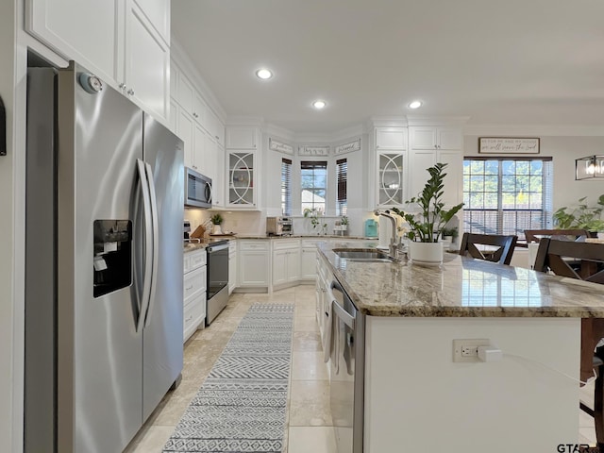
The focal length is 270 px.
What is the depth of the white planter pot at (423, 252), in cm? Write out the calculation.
Edge pixels: (408, 252), (443, 253)
Actual size ≈ 20.8 cm
Apparent size = √((443 - 408)² + (253 - 252)²) = 35 px
Depth = focal length × actual size / apparent size = 270 × 20.8 / 35 = 160.5 cm
